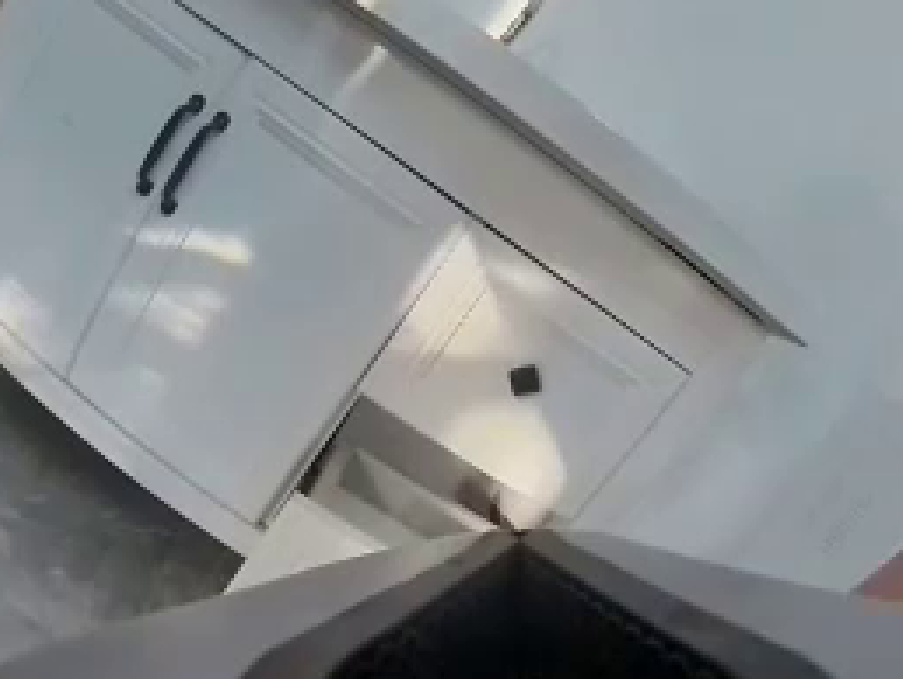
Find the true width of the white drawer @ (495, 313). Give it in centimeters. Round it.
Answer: 29 cm
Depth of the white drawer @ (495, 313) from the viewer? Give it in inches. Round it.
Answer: 22 in
